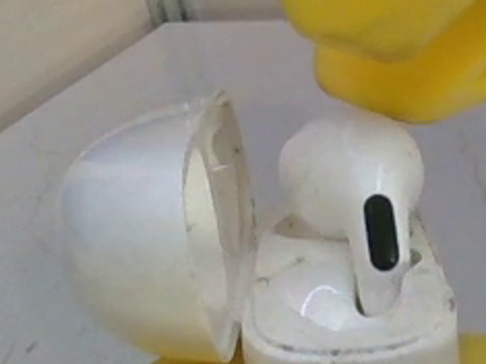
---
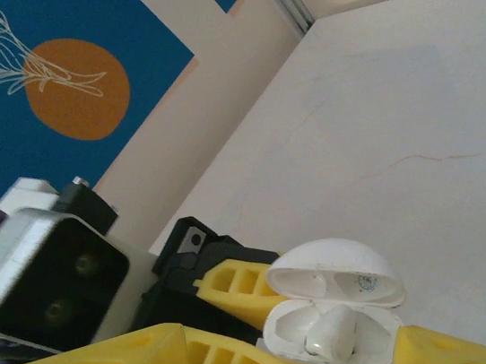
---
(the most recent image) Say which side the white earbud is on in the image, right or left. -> right
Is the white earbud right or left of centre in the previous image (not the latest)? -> right
